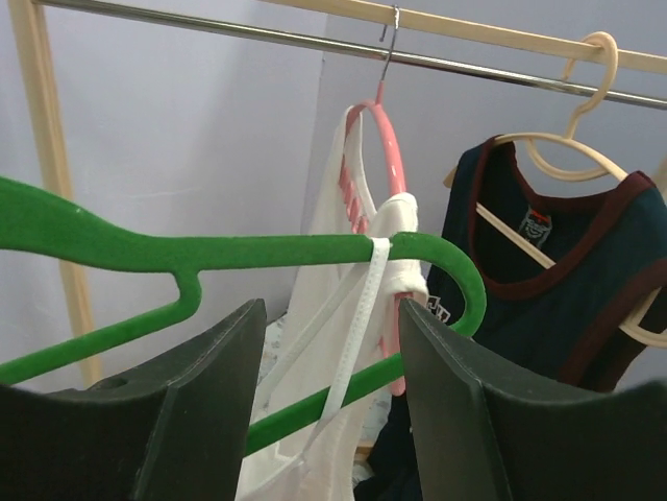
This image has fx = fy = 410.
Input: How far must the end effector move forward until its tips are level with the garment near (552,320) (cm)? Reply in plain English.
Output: Projected onto the approach axis, the distance from the fingertips to the garment near (552,320) comes to 10.4 centimetres.
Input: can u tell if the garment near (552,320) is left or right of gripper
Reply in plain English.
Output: The lateral correction needed for the garment near (552,320) is to the right.
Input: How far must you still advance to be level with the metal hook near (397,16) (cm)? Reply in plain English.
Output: To be level with the metal hook near (397,16), the gripper must still advance 26.0 centimetres.
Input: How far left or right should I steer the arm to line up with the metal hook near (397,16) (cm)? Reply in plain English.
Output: To line the gripper up with the metal hook near (397,16), it needs to move 4.9 centimetres right.
